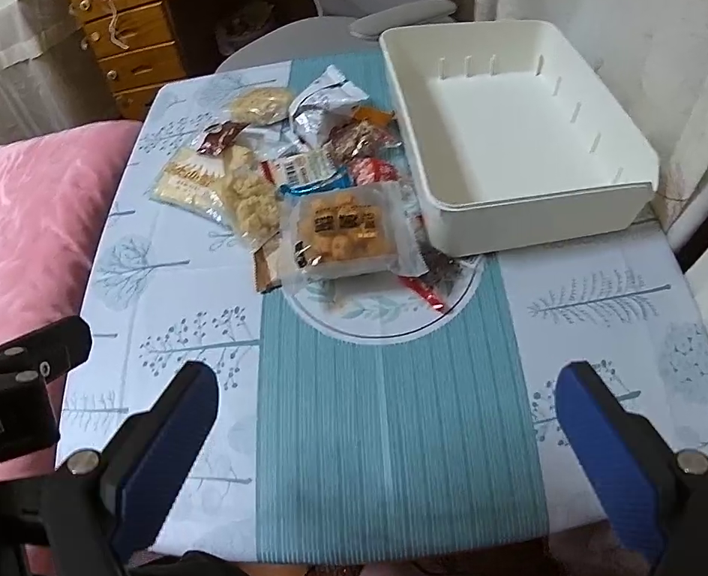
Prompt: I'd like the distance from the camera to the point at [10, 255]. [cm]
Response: 69.1 cm

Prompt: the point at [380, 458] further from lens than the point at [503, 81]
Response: nope

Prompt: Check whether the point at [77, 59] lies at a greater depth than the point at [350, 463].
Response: yep

